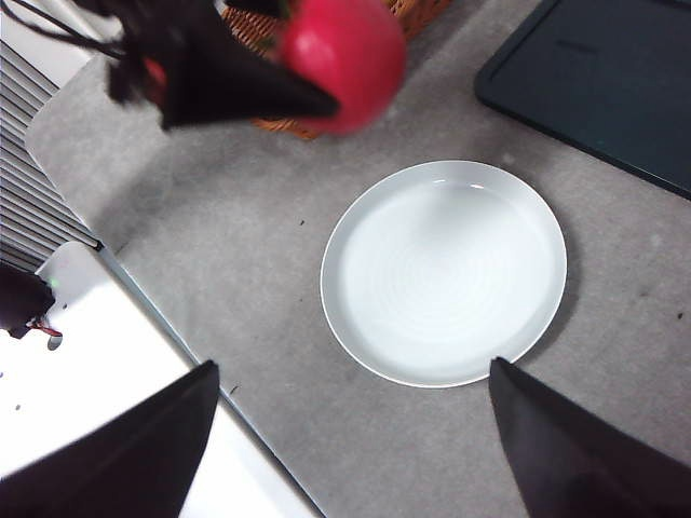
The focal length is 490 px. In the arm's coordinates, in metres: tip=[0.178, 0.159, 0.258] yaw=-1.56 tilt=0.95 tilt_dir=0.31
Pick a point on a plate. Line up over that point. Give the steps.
Plate: pixel (444, 271)
Spot straight below the gripper: (490, 474)
Error right in the image ≈ -0.014 m
Error up in the image ≈ 0.143 m
Image right, in the arm's axes = (cos(yaw), sin(yaw)) = (cos(-1.56), sin(-1.56)) = (0.011, -1.000)
Image up, in the arm's axes = (-sin(yaw), cos(yaw)) = (1.000, 0.011)
Move = error right * image right + error up * image up = -0.014 * (0.011, -1.000) + 0.143 * (1.000, 0.011) = (0.143, 0.016) m
New position = tip + move = (0.178, 0.159) + (0.143, 0.016) = (0.321, 0.175) m
Length of the move = sqrt(0.143^2 + 0.016^2) = 0.144 m
Lined up to begin with (within 0.02 m)? 0.144 >= 0.02, so no
